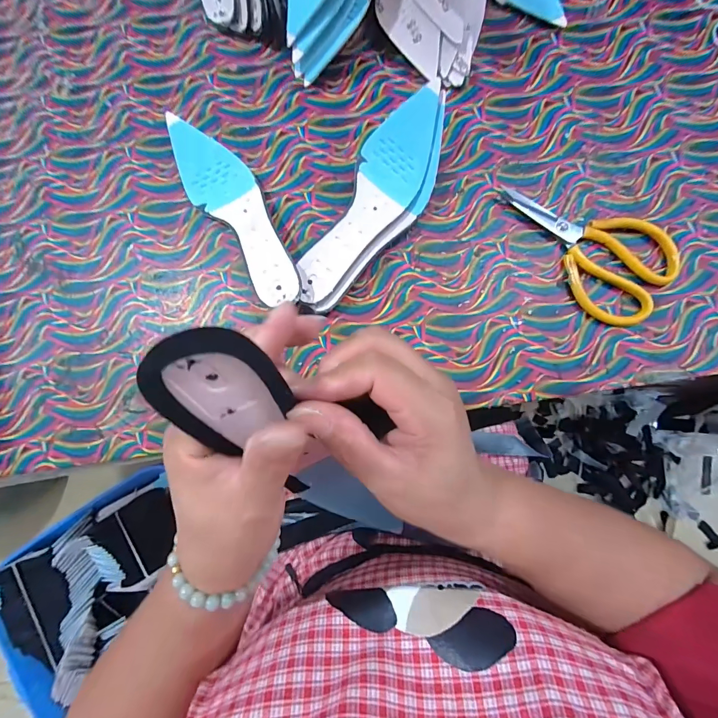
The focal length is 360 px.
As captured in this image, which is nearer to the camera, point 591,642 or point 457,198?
point 591,642

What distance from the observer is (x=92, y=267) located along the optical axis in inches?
15.60

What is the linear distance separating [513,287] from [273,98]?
0.350 m

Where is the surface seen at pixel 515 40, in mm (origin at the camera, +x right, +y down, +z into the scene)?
(182, -369, 414)

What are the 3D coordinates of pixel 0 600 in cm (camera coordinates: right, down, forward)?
(-86.6, 58.3, 86.2)

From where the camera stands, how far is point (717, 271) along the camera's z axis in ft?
1.204

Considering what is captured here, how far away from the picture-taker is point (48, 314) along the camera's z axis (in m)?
0.393

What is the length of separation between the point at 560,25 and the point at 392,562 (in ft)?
1.997

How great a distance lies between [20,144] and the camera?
1.373 ft

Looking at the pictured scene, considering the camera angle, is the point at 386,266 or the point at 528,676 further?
the point at 386,266

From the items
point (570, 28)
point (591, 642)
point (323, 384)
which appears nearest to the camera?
point (323, 384)

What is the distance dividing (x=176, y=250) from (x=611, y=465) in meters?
1.150

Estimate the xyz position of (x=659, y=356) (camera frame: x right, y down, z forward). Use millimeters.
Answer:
(304, -2, 361)

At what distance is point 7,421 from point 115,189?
10.91 inches

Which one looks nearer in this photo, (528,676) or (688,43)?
(528,676)

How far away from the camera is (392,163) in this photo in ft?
1.219

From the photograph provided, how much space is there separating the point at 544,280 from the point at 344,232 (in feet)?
0.706

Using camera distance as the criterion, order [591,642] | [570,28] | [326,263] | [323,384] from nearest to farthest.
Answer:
[323,384]
[591,642]
[326,263]
[570,28]

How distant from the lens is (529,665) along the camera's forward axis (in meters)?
0.185

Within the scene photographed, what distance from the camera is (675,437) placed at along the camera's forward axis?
975 millimetres

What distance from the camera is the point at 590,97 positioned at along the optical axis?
0.398 metres

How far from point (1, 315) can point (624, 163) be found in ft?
2.315

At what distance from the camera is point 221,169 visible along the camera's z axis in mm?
393
